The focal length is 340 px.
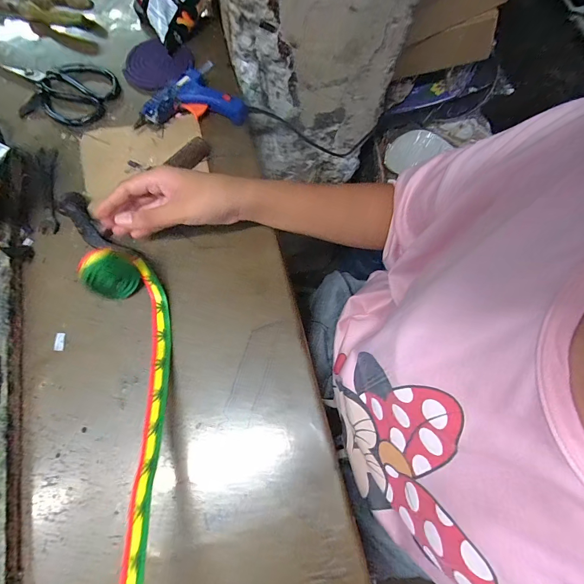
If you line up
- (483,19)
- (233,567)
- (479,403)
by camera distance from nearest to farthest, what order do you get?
(479,403) → (233,567) → (483,19)

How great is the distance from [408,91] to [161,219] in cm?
61.6

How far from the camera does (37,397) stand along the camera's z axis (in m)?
0.348

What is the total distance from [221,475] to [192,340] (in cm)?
14.0

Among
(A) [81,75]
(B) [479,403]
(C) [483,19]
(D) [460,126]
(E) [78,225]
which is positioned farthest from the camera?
(D) [460,126]

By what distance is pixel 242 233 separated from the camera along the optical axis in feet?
1.362

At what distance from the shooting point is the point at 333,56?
41.8 cm

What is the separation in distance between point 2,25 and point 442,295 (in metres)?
0.719

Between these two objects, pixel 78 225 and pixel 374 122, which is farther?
pixel 374 122

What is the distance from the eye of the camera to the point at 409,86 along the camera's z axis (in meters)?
0.676

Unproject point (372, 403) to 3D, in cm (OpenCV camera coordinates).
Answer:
(8.4, 11.7, 35.1)

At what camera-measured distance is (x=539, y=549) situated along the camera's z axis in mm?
197

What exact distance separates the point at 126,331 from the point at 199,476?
173 millimetres

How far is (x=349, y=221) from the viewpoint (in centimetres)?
39.2

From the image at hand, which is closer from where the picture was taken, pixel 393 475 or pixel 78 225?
pixel 393 475

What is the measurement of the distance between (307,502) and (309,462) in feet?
0.116

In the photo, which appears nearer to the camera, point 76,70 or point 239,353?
point 239,353

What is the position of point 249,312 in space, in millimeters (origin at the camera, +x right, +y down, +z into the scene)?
(-49, 24, 384)

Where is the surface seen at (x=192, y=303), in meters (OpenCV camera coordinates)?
(-0.114, 0.014, 0.384)

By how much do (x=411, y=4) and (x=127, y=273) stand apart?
1.428 ft

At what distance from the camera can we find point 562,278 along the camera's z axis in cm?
19.2

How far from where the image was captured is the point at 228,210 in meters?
0.336

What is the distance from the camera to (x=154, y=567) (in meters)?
0.305
